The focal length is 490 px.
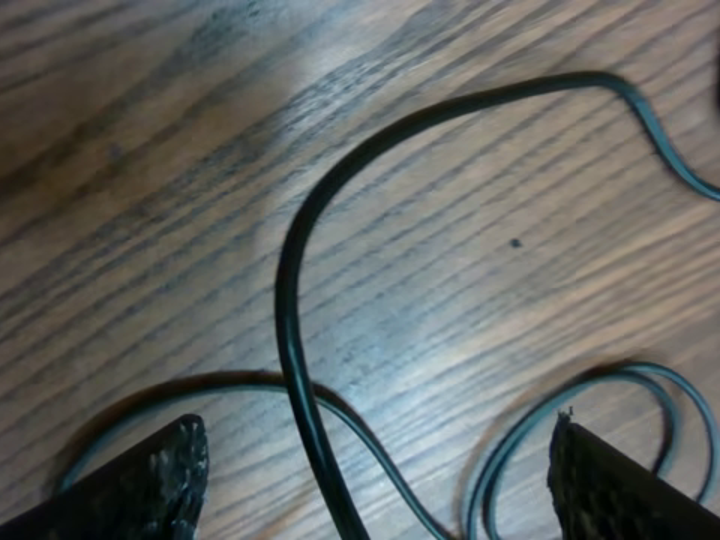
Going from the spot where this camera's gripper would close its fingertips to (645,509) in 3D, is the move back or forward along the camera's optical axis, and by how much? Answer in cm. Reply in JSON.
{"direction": "back", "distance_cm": 3.1}

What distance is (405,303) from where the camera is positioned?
0.158 meters

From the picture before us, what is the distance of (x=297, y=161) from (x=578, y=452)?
9.7 centimetres

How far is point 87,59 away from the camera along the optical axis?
11.4 centimetres

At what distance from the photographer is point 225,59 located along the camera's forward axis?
0.120 m

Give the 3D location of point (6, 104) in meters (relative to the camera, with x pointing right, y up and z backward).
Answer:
(-0.079, 0.037, -0.113)

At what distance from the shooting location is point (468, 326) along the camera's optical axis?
0.168 meters

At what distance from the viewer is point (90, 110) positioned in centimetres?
11.7

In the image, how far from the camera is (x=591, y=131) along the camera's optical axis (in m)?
0.153

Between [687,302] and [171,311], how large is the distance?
19.6 cm

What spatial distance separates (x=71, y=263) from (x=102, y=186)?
0.022 meters

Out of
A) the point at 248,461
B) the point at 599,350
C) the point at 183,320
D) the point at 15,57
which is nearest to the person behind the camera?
the point at 15,57

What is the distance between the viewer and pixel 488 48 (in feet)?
0.444

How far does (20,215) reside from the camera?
12.1 centimetres

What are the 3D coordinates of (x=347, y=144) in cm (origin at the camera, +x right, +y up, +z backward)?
(-0.3, 3.5, -13.5)

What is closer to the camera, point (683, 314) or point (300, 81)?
point (300, 81)

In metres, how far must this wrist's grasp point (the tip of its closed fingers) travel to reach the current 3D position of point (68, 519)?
0.053

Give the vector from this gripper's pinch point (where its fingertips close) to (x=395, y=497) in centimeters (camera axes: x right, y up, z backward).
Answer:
(1.0, -5.5, -9.4)

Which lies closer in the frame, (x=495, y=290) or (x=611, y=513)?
(x=611, y=513)

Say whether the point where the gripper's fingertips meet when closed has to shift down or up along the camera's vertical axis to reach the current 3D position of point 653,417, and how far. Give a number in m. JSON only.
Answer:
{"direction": "down", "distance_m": 0.034}

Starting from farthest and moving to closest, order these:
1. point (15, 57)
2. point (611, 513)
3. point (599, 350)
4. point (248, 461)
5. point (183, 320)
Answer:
point (599, 350), point (248, 461), point (183, 320), point (15, 57), point (611, 513)

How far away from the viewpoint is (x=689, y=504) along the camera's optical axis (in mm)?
60

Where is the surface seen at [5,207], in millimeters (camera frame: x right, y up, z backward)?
(-85, 15, -120)

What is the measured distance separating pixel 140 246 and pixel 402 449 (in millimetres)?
115

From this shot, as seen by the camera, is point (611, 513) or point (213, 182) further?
point (213, 182)

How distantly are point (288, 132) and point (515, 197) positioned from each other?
0.074 meters
